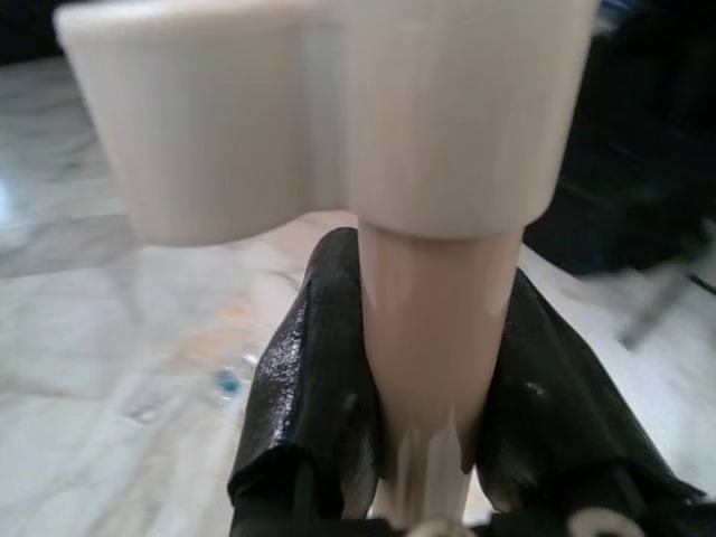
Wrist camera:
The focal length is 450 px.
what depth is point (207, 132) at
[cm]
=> About 7.1 centimetres.
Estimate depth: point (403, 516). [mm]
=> About 72 millimetres.
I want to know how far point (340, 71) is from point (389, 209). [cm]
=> About 2.3 centimetres.
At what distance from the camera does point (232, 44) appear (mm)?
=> About 65 millimetres.
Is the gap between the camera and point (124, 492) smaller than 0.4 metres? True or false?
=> False.
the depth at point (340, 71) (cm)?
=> About 6.8 centimetres.
